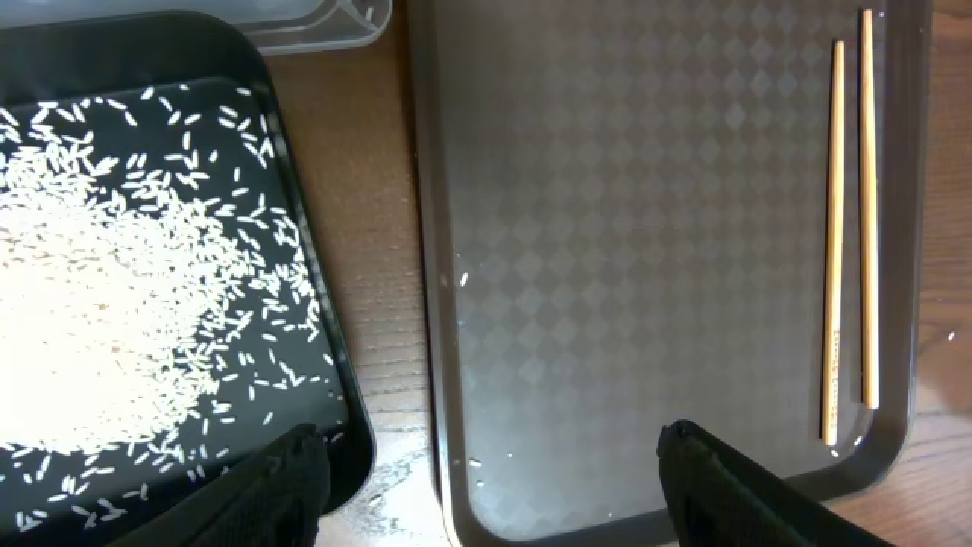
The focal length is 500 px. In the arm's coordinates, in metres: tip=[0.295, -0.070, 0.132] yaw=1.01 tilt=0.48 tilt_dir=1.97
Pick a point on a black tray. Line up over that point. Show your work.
Black tray: at (623, 128)
Where the gripper would land: (400, 324)
Gap right in the image: about 0.112 m
Gap up in the image: about 0.098 m
Image right, in the arm's axes = (cos(yaw), sin(yaw)) = (cos(1.01), sin(1.01)) = (0.532, 0.847)
Image up, in the arm's axes = (-sin(yaw), cos(yaw)) = (-0.847, 0.532)
Move = gap right * image right + gap up * image up = 0.112 * (0.532, 0.847) + 0.098 * (-0.847, 0.532) = (-0.023, 0.147) m
Target = tip + move = (0.295, -0.070) + (-0.023, 0.147) = (0.272, 0.077) m
Length of the move = sqrt((-0.023)^2 + 0.147^2) = 0.149 m
Lined up before the move (within 0.02 m)? 0.149 >= 0.02, so no
